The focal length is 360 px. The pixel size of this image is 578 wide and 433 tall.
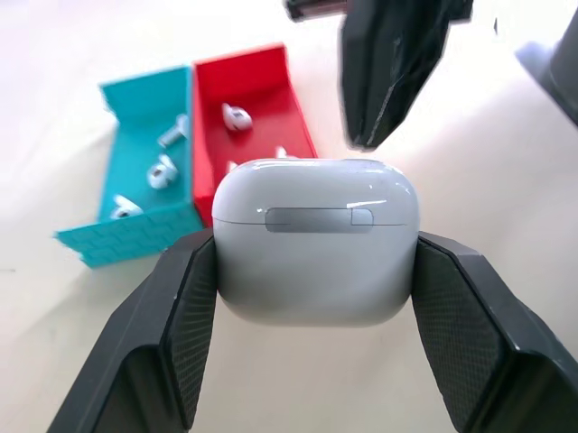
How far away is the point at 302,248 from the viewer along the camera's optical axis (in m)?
0.087

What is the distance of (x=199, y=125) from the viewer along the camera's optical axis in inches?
11.72

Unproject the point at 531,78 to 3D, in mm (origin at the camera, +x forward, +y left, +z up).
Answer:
(357, -246, 144)

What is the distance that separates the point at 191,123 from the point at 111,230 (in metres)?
0.103

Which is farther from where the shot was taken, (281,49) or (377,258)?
(281,49)

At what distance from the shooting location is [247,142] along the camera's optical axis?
12.72 inches

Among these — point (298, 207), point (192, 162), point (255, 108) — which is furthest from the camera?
point (255, 108)

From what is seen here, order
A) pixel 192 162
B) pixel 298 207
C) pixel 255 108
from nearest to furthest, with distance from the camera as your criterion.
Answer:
1. pixel 298 207
2. pixel 192 162
3. pixel 255 108

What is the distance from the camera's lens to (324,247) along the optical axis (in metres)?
0.086

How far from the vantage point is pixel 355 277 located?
0.087 m

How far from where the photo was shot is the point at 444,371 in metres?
0.075

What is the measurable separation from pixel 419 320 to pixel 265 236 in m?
0.044

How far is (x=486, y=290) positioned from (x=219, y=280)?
62 millimetres

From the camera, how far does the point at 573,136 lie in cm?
29.7

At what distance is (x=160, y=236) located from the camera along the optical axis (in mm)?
247

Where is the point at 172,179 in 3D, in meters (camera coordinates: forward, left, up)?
(0.303, 0.098, 0.033)

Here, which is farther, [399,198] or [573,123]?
[573,123]

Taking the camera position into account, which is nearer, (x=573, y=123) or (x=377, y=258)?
(x=377, y=258)

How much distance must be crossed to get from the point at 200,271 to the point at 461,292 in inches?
2.15

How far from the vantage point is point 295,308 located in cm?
8.9

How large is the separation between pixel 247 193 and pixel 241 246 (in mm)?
13

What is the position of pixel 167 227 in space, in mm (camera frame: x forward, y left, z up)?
(240, 81, -6)
